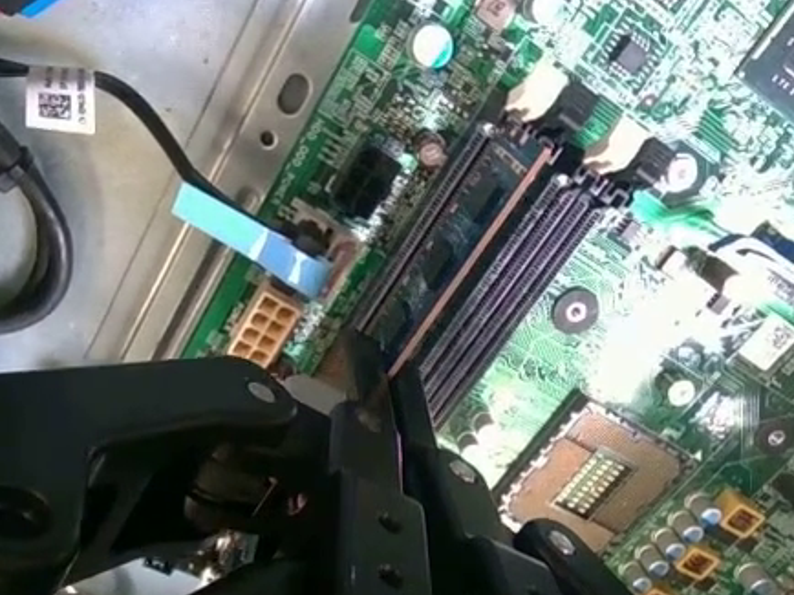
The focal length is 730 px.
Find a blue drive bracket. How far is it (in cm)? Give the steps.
Location: (227, 224)
Edge pixels: (177, 197), (327, 285)
Size in pixels = √((327 − 177)² + (285 − 197)²) = 174 px
Real size ≈ 3.6 cm
Depth = focal length × real size / size in pixels = 730 × 3.6 / 174 = 15.1 cm
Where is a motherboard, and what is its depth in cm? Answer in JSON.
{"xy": [619, 196], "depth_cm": 15.4}
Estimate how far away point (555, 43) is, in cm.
15.3
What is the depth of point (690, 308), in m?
0.183
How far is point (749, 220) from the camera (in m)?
0.173
